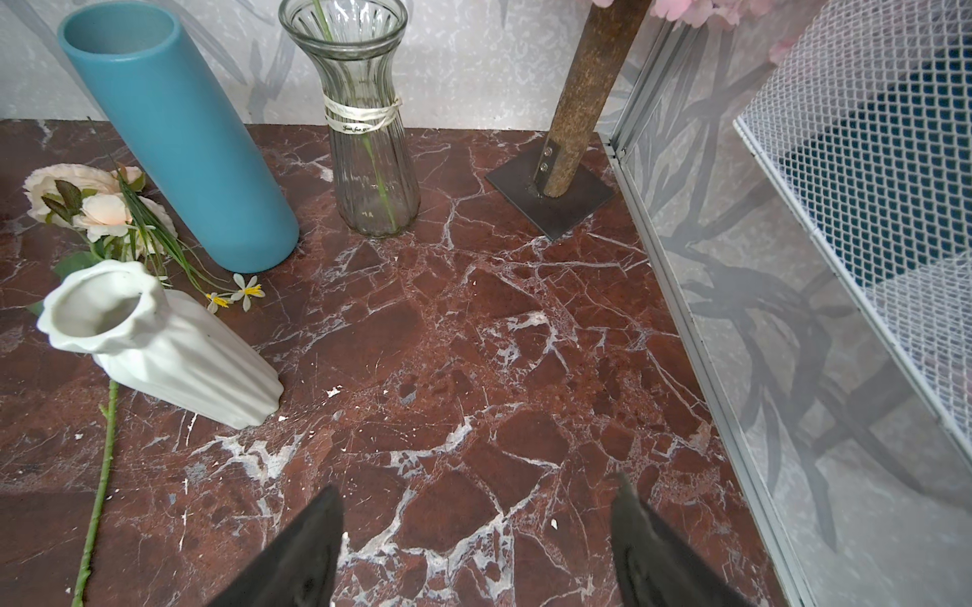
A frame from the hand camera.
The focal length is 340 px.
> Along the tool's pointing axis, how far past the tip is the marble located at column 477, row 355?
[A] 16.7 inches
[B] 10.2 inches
B
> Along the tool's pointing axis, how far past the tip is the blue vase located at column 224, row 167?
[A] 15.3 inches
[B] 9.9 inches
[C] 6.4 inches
B
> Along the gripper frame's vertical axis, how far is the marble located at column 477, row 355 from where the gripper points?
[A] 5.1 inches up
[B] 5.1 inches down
B
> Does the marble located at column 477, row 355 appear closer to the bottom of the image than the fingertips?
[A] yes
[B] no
B
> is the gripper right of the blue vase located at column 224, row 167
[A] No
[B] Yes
B
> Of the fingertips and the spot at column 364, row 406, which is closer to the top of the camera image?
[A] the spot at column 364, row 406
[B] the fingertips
A
